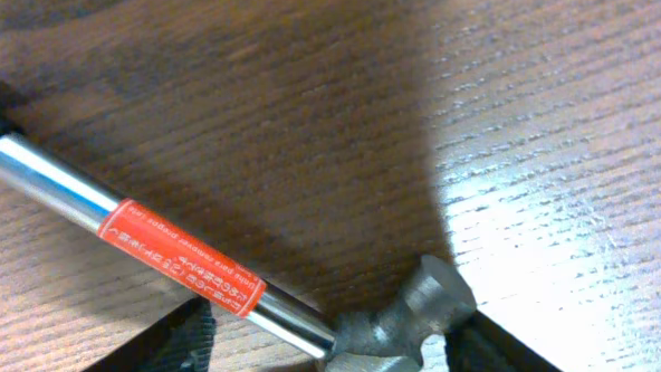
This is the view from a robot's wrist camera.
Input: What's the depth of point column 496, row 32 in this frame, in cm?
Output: 7.1 cm
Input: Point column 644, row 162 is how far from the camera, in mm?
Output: 79 mm
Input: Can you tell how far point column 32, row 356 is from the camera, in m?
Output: 0.103 m
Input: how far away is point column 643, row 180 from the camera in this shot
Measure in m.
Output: 0.081 m
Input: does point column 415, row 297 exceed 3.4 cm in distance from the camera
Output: Yes
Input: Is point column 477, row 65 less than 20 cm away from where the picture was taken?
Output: Yes
